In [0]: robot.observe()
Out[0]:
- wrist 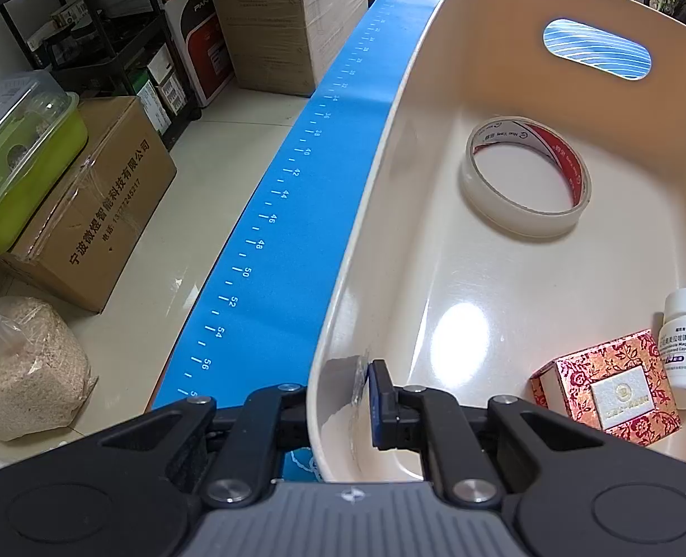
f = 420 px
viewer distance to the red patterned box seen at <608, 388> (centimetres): 15.5
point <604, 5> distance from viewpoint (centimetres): 18.7
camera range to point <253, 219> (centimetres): 24.8
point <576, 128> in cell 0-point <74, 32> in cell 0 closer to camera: point <576, 128> in cell 0
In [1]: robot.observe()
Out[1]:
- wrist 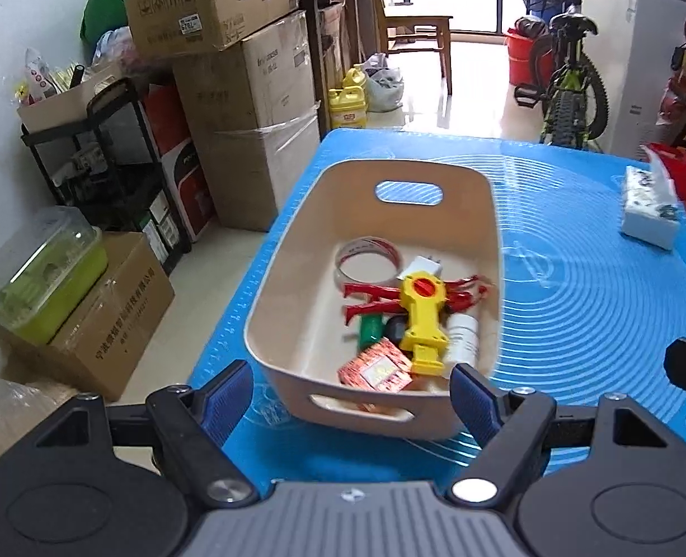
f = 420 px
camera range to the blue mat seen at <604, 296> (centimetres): 44.6
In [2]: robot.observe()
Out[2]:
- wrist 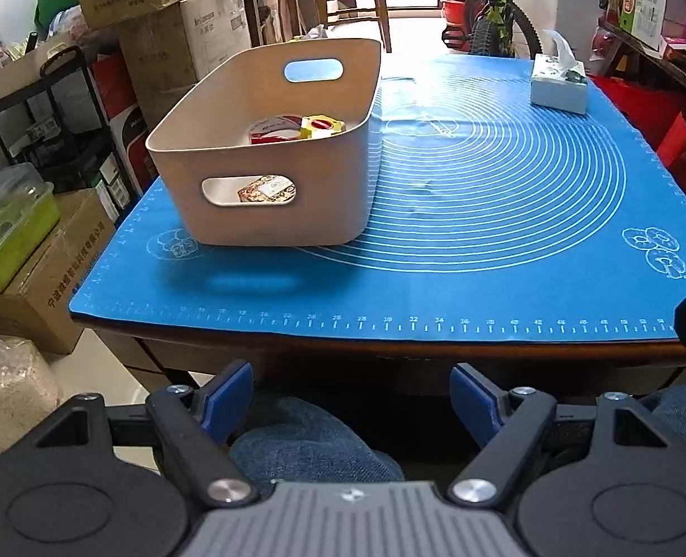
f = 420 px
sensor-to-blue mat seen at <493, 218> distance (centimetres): 38.3
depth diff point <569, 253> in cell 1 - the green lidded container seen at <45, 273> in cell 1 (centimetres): -26.9
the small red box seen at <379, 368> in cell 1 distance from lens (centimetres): 37.3
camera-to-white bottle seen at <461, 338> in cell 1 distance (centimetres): 38.4
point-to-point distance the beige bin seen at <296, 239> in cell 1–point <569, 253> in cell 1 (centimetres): 36.4
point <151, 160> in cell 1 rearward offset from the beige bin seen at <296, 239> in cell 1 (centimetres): 65.1
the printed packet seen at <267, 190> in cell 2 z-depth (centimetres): 38.1
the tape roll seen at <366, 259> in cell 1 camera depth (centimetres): 52.6
